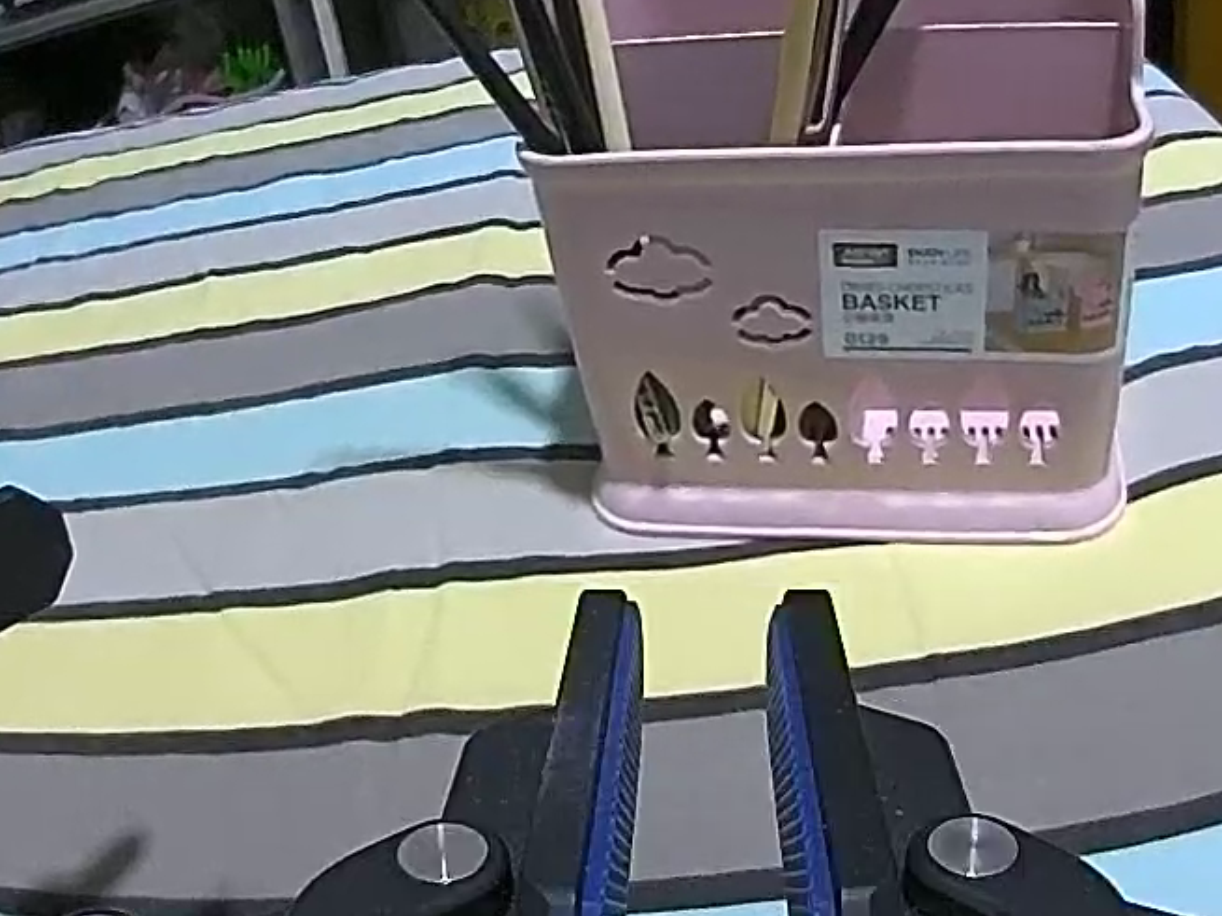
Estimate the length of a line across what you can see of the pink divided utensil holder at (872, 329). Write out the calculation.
Real size ≈ 13.6 cm
Edges: (543, 226), (1131, 226)
Apparent size = 1131 − 543 = 588 px
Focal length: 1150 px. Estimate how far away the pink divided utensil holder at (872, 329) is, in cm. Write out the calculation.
Depth = focal length × real size ÷ apparent size = 1150 × 13.6 ÷ 588 = 26.6 cm
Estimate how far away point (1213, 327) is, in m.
0.348
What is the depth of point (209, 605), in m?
0.303
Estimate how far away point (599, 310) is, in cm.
28.3
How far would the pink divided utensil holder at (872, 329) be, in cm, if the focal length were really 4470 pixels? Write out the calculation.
Depth = focal length × real size ÷ apparent size = 4470 × 13.6 ÷ 588 = 103.4 cm
